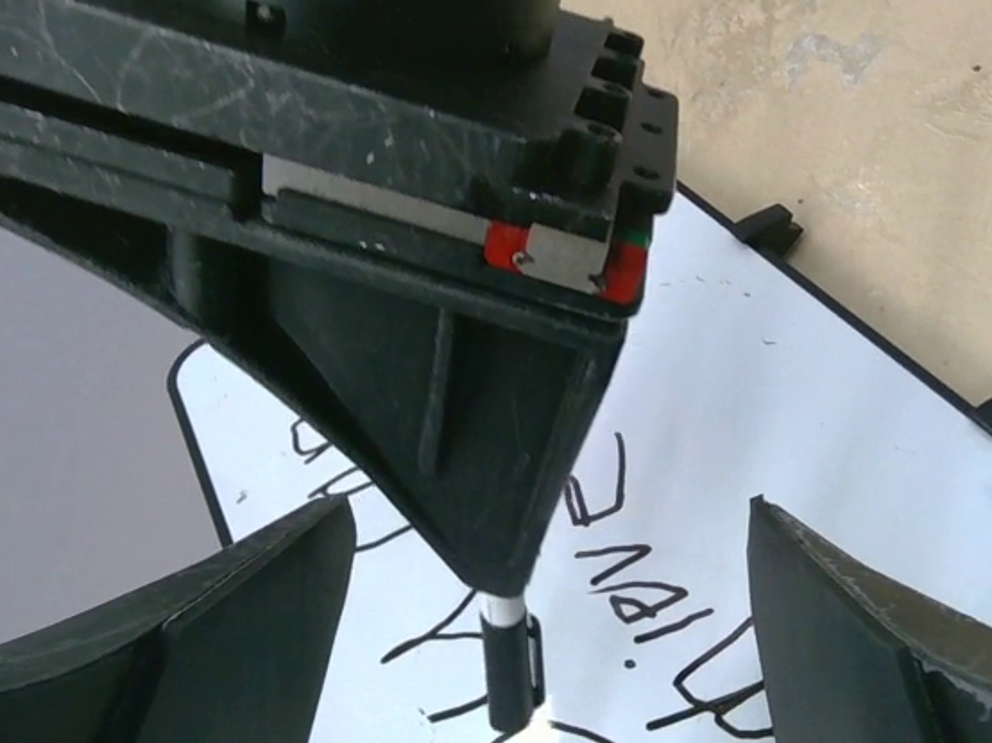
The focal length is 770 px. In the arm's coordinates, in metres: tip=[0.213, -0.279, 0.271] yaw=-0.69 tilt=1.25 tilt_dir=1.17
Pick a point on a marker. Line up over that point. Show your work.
Marker: at (513, 629)
Going straight down, the gripper lands at: (543, 519)
Error right in the image ≈ -0.029 m
Error up in the image ≈ -0.020 m
Image right, in the arm's axes = (cos(yaw), sin(yaw)) = (cos(-0.69), sin(-0.69)) = (0.771, -0.637)
Image up, in the arm's axes = (-sin(yaw), cos(yaw)) = (0.637, 0.771)
Move = error right × image right + error up × image up = -0.029 × (0.771, -0.637) + (-0.020) × (0.637, 0.771) = (-0.035, 0.003) m
Goal = tip + move = (0.213, -0.279) + (-0.035, 0.003) = (0.178, -0.276) m
Distance to move = √((-0.035)² + 0.003²) = 0.035 m
Lined up to begin with (within 0.02 m)? 0.035 ≥ 0.02, so no
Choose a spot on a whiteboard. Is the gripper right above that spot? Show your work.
Whiteboard: at (765, 405)
Going straight down, the gripper lands at: (543, 519)
Error right in the image ≈ -0.046 m (measured in the arm's xy plane; from this camera angle, the point appears right of the landing spot)
Error up in the image ≈ 0.075 m
Image right, in the arm's axes = (cos(yaw), sin(yaw)) = (cos(-0.69), sin(-0.69)) = (0.771, -0.637)
Image up, in the arm's axes = (-sin(yaw), cos(yaw)) = (0.637, 0.771)
Move = error right × image right + error up × image up = -0.046 × (0.771, -0.637) + 0.075 × (0.637, 0.771) = (0.012, 0.087) m
Goal = tip + move = (0.213, -0.279) + (0.012, 0.087) = (0.225, -0.192) m
Distance to move = √(0.012² + 0.087²) = 0.088 m
Lined up (within 0.02 m)? 0.088 ≥ 0.02, so no
